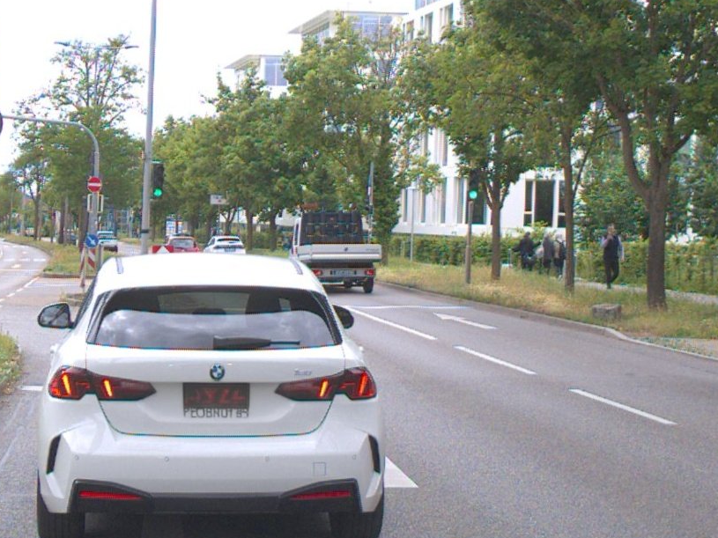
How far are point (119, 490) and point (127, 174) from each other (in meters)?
57.3

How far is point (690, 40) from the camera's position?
29.2 m

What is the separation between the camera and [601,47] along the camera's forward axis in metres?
28.7

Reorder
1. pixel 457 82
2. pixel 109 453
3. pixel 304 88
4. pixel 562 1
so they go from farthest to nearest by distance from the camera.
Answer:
pixel 304 88 → pixel 457 82 → pixel 562 1 → pixel 109 453

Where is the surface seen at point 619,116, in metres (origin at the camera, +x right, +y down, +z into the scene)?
(5.43, -3.05, 30.45)

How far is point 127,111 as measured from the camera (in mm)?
74795

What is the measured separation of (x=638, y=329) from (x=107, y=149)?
132 feet

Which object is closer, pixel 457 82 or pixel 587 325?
pixel 587 325

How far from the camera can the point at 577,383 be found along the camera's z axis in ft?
54.3

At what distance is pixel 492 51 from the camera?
31540mm

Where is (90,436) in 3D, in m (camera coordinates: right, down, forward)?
(-1.24, 0.74, 6.50)

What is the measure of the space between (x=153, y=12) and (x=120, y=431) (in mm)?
29228

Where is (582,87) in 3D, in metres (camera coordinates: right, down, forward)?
(4.73, -3.69, 30.91)

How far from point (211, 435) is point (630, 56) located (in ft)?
77.0

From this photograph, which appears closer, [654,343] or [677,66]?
[654,343]

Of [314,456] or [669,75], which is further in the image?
[669,75]

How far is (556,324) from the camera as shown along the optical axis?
2729 centimetres

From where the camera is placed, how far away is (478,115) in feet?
114

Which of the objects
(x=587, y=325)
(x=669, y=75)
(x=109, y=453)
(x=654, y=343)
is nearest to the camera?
(x=109, y=453)

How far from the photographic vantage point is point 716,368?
18.9m

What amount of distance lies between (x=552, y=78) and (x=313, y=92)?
99.2 feet

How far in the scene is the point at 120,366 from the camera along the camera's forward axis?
6456mm

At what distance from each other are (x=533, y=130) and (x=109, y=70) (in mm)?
39637
